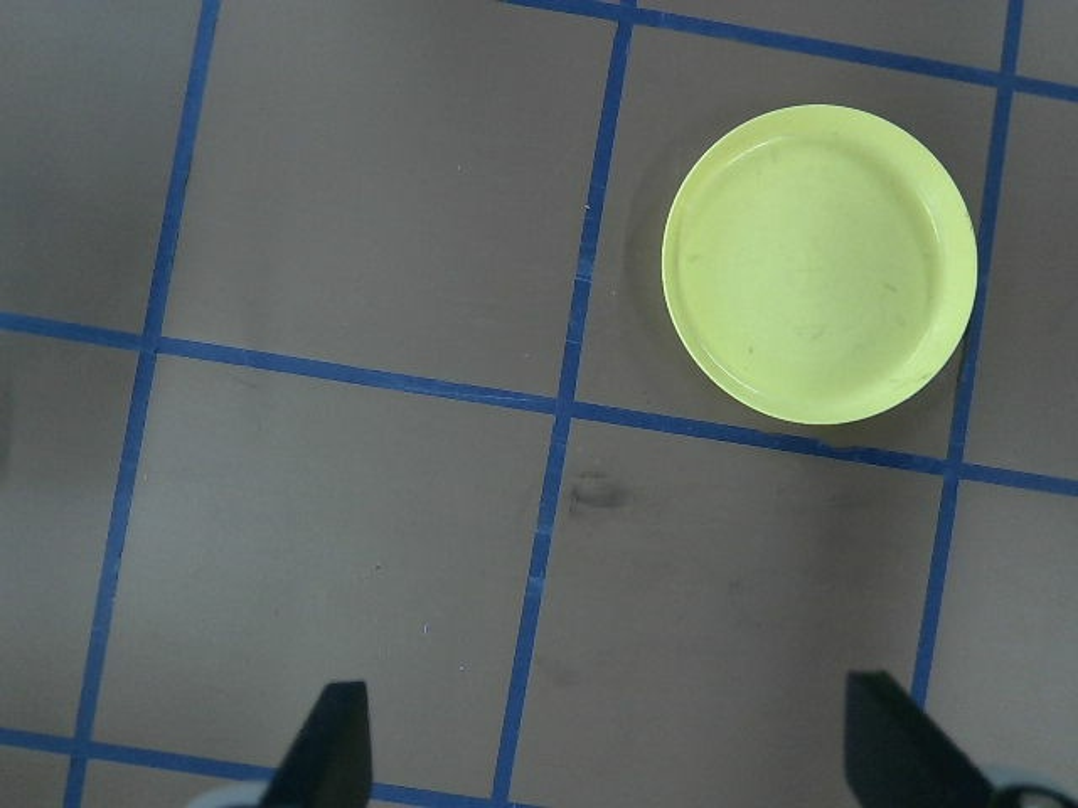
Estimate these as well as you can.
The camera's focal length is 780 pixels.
Question: Does the yellow plate surpass 300mm in width? Format: JSON
Answer: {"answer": false}

Question: camera to the yellow plate distance pls
(Unit: mm) Format: JSON
Answer: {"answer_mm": 463}

